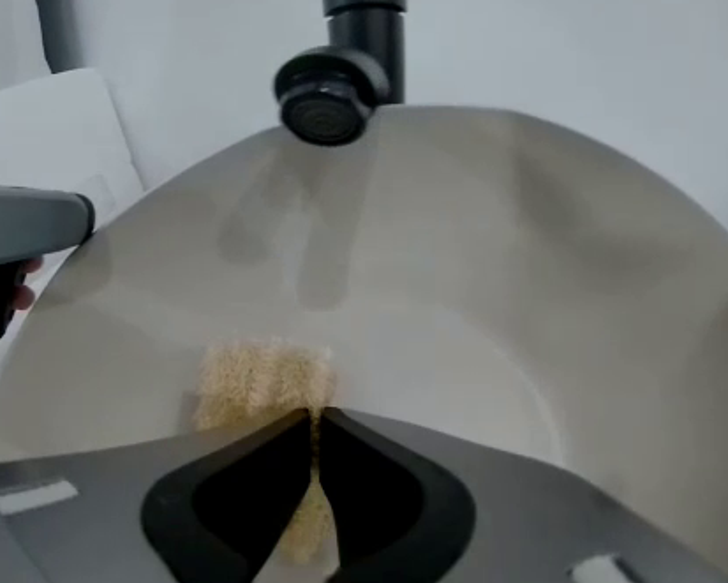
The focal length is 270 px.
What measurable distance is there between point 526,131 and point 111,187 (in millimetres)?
477

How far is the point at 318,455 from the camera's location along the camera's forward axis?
103mm

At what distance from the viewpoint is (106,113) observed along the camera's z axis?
8.86 inches

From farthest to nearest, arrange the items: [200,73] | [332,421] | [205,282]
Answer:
[200,73] → [205,282] → [332,421]

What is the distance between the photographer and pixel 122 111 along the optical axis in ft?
0.777

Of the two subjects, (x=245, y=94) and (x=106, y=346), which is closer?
(x=106, y=346)

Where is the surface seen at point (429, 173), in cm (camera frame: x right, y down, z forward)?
(3.4, -5.8, 12.7)

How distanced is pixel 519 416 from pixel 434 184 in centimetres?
13.3

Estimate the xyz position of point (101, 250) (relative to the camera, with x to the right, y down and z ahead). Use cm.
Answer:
(-12.3, -1.9, 8.9)

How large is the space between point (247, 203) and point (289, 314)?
6.7 centimetres

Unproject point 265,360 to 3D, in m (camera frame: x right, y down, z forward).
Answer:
(-0.044, 0.032, 0.113)

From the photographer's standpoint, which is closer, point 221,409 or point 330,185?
point 221,409

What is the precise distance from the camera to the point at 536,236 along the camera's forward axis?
122 mm

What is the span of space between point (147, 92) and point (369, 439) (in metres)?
0.428

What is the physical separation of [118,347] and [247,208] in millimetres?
103

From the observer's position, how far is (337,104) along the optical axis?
5.4cm

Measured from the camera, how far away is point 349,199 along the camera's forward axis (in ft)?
0.454

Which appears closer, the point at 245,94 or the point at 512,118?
the point at 512,118

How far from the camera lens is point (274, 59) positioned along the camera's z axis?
0.621 ft

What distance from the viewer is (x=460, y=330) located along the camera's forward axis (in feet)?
0.478

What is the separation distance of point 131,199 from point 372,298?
41.7 centimetres

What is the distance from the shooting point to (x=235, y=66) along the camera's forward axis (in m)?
0.196

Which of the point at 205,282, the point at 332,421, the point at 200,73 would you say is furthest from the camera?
the point at 200,73
